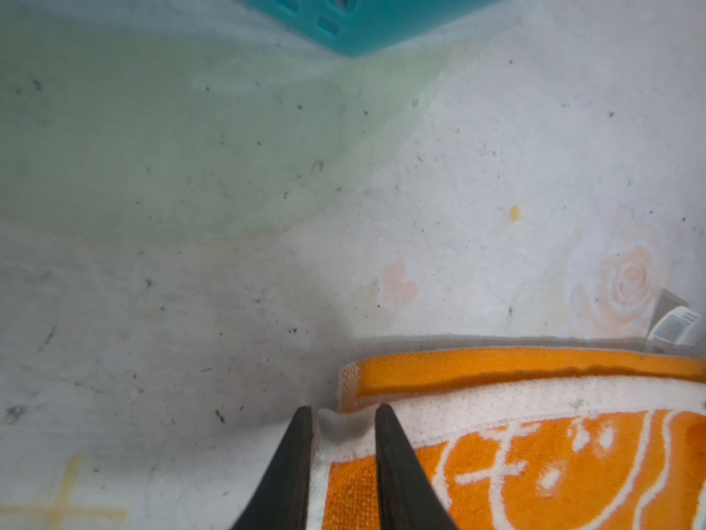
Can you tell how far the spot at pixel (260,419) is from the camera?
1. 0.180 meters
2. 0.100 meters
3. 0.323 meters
2. 0.100 meters

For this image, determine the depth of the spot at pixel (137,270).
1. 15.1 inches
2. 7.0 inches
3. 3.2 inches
3. 3.2 inches

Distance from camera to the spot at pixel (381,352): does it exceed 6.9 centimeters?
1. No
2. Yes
2. Yes

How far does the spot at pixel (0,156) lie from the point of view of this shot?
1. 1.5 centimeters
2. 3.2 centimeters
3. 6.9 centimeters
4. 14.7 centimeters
3. 6.9 centimeters

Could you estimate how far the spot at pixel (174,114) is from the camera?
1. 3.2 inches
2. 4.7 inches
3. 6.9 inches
1. 3.2 inches

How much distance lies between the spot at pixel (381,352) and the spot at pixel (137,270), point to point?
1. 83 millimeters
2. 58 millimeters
1. 83 millimeters

